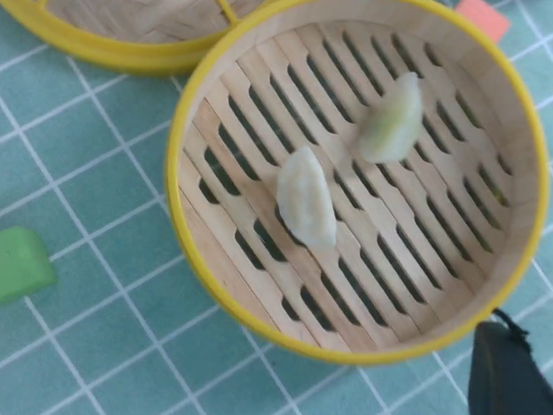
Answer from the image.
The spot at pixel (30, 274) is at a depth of 33.3 centimetres.
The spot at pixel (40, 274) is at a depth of 33.5 centimetres.
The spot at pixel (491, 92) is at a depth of 35.7 centimetres.
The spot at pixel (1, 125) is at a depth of 37.5 centimetres.
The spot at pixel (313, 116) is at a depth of 36.3 centimetres.
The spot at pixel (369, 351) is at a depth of 34.8 centimetres.
